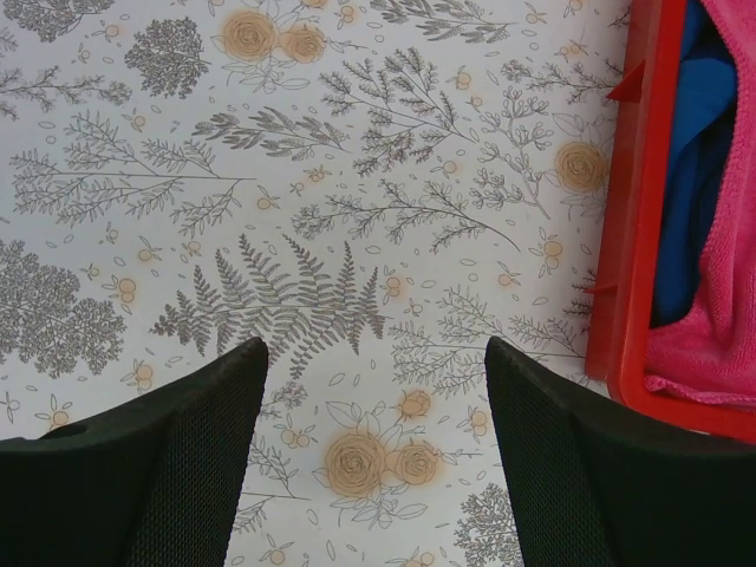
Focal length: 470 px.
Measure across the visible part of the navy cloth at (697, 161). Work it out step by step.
Real span ~ 17.3 cm
Opposite edges: (679, 318), (714, 29)
Span in pixels = sqrt((714 - 679)**2 + (318 - 29)**2) = 291 px
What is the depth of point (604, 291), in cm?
29.6
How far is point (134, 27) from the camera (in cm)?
33.4
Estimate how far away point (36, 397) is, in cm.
30.3
